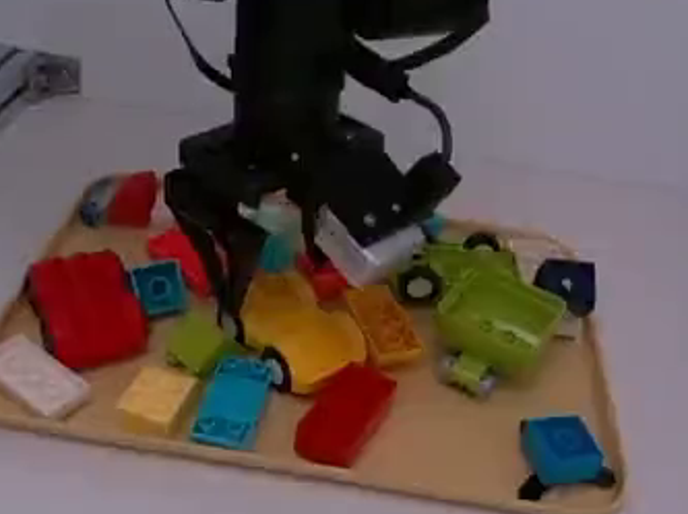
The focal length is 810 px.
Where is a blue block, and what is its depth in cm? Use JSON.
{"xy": [234, 401], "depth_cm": 45.1}
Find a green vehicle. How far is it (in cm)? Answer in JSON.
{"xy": [498, 320], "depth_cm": 49.7}
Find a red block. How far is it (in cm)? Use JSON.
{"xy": [344, 413], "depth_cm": 44.7}
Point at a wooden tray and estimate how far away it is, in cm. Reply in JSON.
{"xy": [447, 475], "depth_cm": 44.8}
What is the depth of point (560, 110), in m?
0.699
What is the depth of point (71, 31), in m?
0.734
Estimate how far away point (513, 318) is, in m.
0.499
